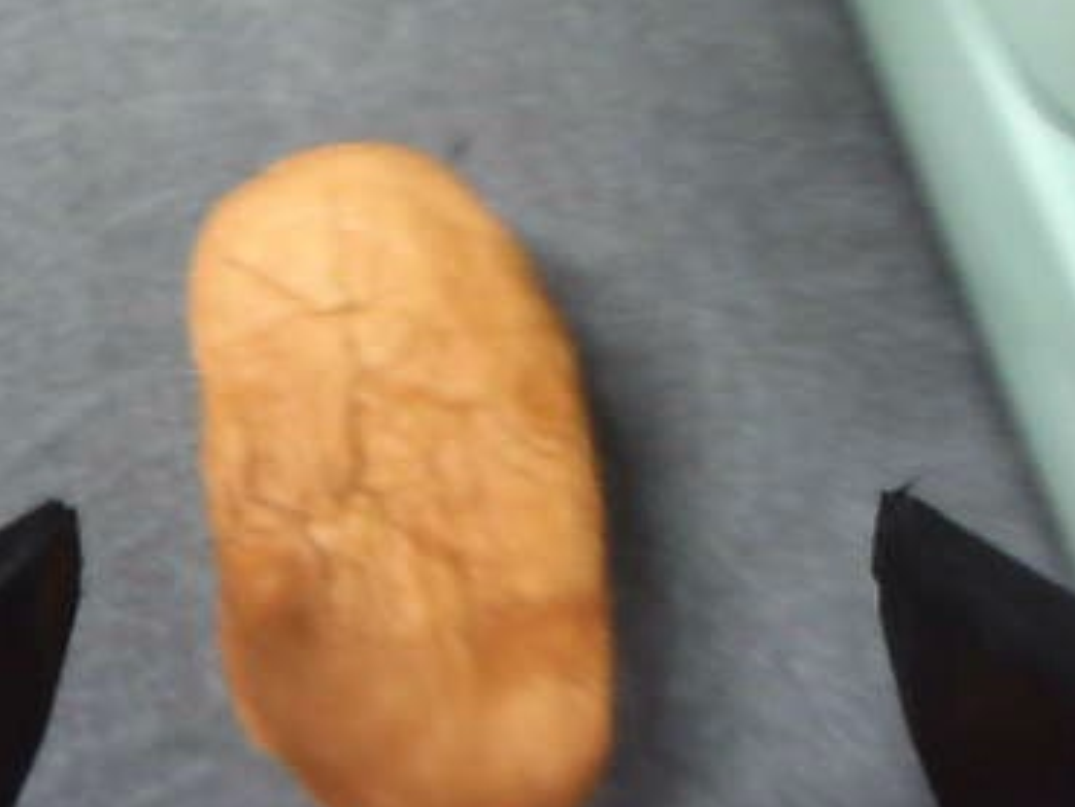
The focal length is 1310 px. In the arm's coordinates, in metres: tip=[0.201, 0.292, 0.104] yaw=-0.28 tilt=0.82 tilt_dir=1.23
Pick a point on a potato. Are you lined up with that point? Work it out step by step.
Potato: pixel (406, 493)
Where the gripper would land if lowered straight down: (465, 604)
Error right in the picture: about -0.008 m
Error up in the picture: about 0.013 m
Picture right, in the arm's axes = (cos(yaw), sin(yaw)) = (cos(-0.28), sin(-0.28)) = (0.961, -0.276)
Picture up, in the arm's axes = (-sin(yaw), cos(yaw)) = (0.276, 0.961)
Move = error right * picture right + error up * picture up = -0.008 * (0.961, -0.276) + 0.013 * (0.276, 0.961) = (-0.004, 0.015) m
Goal = tip + move = (0.201, 0.292) + (-0.004, 0.015) = (0.197, 0.307) m
Length of the move = sqrt((-0.004)^2 + 0.015^2) = 0.016 m
Lined up (within 0.02 m)? 0.016 < 0.02, so yes
